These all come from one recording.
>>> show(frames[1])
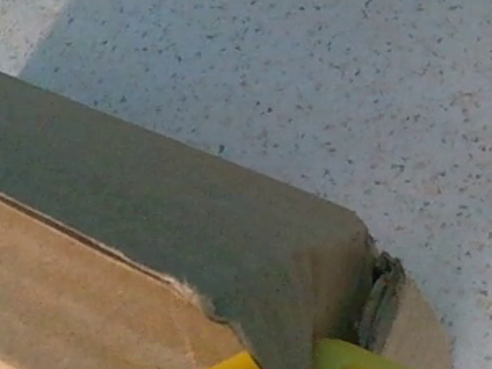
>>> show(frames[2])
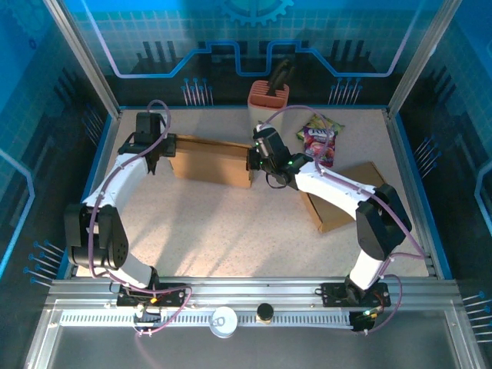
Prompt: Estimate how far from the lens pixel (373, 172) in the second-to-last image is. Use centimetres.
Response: 27.9 cm

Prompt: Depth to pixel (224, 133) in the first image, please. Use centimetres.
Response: 31.4 cm

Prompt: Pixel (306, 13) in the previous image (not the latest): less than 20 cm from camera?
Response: no

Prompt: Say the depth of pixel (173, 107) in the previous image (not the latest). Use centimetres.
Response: 33.0 cm

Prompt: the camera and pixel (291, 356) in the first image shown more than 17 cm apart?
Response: no

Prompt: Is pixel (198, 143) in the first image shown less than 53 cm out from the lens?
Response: yes

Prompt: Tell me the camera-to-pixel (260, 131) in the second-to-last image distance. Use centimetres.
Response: 30.6 cm

